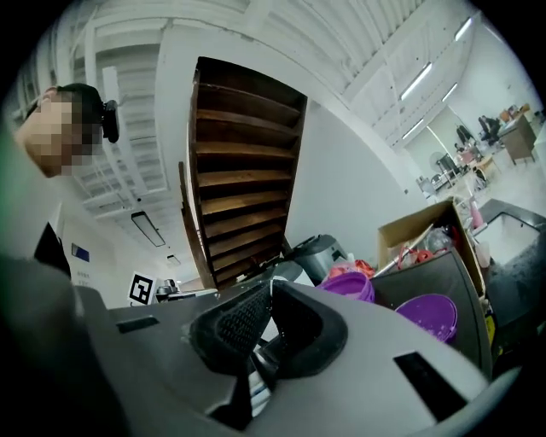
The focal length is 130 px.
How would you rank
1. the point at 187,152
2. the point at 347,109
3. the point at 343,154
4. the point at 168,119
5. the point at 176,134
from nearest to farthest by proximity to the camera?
the point at 168,119, the point at 176,134, the point at 187,152, the point at 343,154, the point at 347,109

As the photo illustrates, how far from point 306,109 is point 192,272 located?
566.1 centimetres

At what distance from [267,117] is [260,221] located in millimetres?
1246

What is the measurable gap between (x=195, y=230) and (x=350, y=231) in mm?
1990

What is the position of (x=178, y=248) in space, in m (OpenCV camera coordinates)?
(-2.808, 0.922, 3.334)

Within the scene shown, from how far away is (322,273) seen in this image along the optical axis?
108.3 centimetres

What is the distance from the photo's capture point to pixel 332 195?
138.6 centimetres

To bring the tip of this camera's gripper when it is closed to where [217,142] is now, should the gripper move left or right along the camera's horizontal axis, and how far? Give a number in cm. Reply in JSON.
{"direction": "left", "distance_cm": 49.5}

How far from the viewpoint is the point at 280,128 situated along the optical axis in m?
1.276

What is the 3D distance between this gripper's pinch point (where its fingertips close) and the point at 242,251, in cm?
182.2

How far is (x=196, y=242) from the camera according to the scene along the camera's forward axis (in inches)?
63.35

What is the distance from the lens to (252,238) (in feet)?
5.813

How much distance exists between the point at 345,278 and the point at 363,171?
1237 mm

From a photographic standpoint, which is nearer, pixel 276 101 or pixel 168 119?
pixel 168 119

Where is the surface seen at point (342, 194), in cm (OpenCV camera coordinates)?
(77.3, -26.4, 129.5)

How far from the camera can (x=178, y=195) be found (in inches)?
58.78

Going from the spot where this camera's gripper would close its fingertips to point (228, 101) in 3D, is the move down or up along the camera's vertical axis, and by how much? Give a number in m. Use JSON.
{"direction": "up", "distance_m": 1.060}

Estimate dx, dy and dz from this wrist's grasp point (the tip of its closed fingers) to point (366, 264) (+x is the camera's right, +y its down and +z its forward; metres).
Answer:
(0.344, 0.111, 0.278)

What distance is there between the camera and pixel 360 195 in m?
1.159

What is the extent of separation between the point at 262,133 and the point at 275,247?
175.7 centimetres

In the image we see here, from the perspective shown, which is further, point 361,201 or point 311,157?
point 311,157

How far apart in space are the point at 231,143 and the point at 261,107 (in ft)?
1.572

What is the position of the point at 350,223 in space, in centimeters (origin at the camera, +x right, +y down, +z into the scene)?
(86.5, 5.5, 129.6)

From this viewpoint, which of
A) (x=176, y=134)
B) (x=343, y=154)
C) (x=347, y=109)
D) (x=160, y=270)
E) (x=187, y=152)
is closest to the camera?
(x=176, y=134)

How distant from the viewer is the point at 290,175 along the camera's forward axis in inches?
66.88

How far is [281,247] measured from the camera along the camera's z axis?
2285 mm

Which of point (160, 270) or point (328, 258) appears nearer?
point (328, 258)
